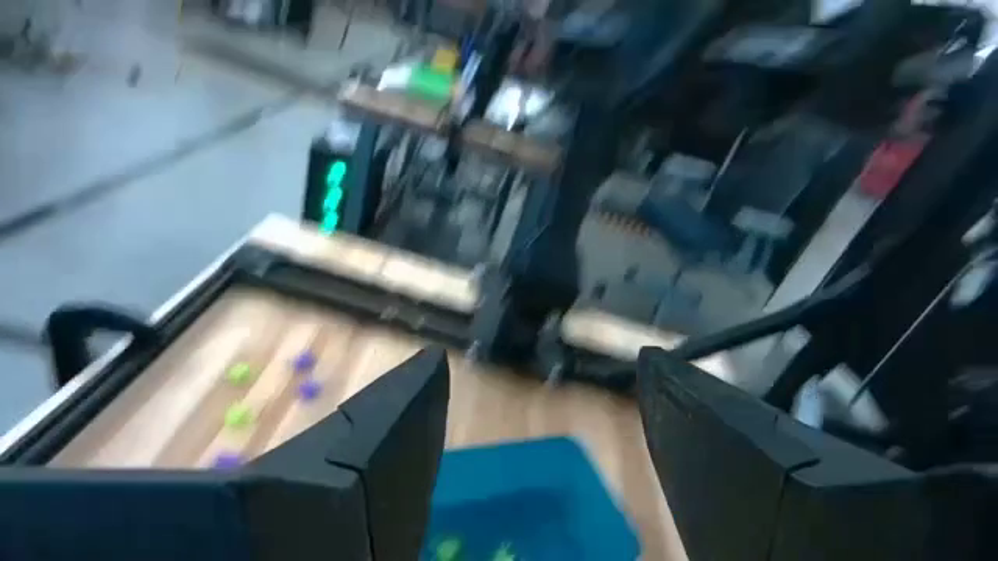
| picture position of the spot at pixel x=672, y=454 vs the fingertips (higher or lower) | Lower. |
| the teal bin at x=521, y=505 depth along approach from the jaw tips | 11.2 in. |
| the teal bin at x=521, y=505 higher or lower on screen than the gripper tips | Lower. |
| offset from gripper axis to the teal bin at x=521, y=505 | 0.3 in right, 12.2 in down. |
